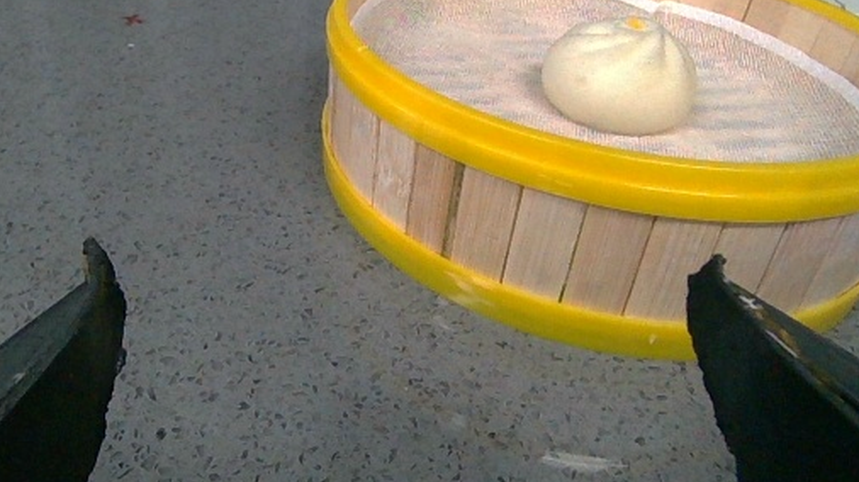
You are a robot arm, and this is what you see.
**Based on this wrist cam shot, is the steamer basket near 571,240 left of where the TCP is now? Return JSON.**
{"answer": false}

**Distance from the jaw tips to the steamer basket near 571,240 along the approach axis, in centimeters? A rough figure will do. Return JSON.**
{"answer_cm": 7}

